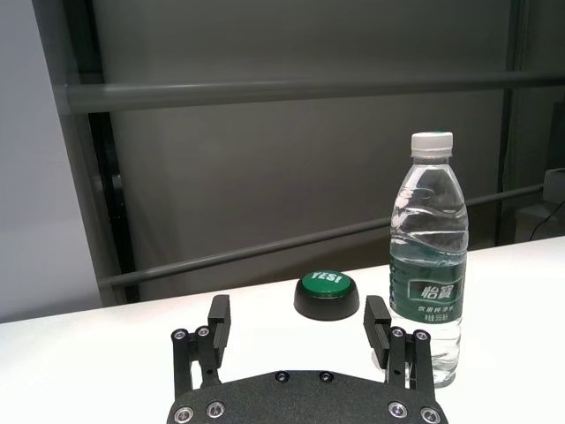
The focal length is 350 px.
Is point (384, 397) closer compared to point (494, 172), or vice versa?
point (384, 397)

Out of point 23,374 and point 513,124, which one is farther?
point 513,124

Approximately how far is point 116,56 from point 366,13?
2.169 feet

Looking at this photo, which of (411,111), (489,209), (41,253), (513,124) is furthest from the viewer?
(489,209)

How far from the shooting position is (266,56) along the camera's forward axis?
0.87 m

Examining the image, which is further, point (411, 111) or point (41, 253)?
point (411, 111)

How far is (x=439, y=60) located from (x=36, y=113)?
3.552 feet

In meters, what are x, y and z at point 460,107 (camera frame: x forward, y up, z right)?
(1.125, 0.341, 0.592)

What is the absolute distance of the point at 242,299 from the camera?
48.5cm

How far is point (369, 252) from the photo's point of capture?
1.14m

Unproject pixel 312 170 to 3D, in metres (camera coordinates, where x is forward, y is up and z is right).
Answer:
(0.982, 0.117, 0.094)

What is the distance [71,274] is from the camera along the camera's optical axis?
18.99 inches

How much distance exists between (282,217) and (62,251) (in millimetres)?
600

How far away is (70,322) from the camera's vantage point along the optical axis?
454mm

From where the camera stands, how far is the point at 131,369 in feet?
1.17

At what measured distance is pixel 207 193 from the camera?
2.913 feet

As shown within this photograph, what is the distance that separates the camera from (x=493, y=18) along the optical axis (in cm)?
111.1

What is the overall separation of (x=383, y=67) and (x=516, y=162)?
0.69m

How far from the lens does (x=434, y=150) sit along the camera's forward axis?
0.28 meters

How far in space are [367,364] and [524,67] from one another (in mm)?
1336

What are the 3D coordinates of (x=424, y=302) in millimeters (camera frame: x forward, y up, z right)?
(289, -76, 121)

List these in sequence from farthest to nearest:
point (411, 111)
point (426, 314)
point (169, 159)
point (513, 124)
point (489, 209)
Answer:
point (489, 209), point (513, 124), point (411, 111), point (169, 159), point (426, 314)

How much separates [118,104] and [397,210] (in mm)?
513
